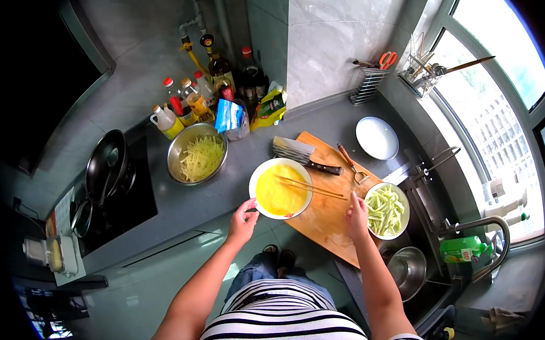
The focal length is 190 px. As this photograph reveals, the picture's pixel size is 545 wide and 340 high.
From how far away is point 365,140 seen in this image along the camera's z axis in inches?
26.16

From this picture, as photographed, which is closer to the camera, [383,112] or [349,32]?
[349,32]

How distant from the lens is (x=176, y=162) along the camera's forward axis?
0.628 metres

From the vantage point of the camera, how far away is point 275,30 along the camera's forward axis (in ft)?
1.449

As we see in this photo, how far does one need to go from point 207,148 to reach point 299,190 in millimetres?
368

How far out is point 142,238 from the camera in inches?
23.74

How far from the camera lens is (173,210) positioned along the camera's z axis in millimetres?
638

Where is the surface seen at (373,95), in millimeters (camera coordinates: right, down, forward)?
(493, -375, 768)

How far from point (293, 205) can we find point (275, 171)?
132 millimetres

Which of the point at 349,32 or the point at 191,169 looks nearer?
the point at 349,32

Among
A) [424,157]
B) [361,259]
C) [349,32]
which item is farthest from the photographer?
[424,157]

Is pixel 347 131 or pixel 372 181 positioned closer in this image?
pixel 372 181

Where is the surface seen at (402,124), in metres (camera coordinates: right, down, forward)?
(0.623, -0.230, 0.721)

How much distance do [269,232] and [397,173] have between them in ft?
3.262

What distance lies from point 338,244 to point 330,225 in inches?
2.84

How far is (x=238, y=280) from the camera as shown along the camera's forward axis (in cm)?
56.7

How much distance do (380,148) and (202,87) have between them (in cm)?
73.8

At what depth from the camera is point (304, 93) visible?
2.201 feet

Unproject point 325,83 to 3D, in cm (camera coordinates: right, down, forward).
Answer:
(20.9, -34.7, 66.6)

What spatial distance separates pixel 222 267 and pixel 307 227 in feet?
1.017

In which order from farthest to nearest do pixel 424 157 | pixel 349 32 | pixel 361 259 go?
pixel 424 157 → pixel 349 32 → pixel 361 259

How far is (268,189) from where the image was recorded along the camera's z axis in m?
0.613

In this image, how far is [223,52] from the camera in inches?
25.64
